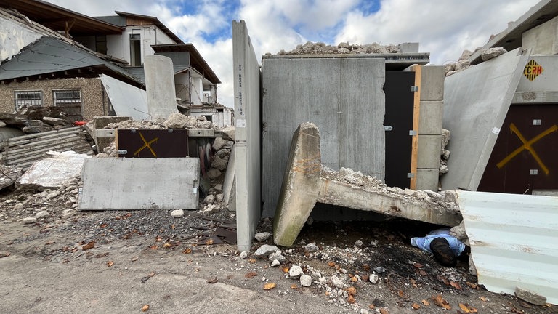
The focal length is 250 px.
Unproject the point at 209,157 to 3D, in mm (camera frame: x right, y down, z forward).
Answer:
(-1825, 10, 6695)

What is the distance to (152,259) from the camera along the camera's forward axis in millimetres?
3361

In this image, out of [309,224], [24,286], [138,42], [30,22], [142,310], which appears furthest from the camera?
[138,42]

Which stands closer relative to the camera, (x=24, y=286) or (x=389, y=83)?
(x=24, y=286)

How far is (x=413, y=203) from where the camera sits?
3494mm

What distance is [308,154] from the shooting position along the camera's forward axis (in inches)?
130

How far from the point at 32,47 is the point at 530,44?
75.2 ft

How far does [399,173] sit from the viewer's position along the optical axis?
5117 millimetres

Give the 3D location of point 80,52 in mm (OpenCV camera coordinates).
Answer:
(-11409, -5986, 14617)

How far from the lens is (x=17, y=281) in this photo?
2916mm

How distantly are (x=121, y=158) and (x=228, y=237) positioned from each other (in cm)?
335

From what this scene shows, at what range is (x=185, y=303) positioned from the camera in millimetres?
2457

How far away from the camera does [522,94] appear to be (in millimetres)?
5043

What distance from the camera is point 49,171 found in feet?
21.5

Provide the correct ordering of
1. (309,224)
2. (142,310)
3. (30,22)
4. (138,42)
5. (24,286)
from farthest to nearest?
(138,42), (30,22), (309,224), (24,286), (142,310)

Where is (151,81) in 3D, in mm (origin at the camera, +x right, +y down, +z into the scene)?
(-4386, -2612, 8758)

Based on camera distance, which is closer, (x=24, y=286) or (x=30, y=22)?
(x=24, y=286)

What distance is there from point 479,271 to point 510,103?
3.74 metres

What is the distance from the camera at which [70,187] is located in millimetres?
6152

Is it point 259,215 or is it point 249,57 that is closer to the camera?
point 249,57

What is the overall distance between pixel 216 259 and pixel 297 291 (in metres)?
1.21

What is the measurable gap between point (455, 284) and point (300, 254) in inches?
69.9

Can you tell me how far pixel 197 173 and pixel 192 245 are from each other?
2033 millimetres
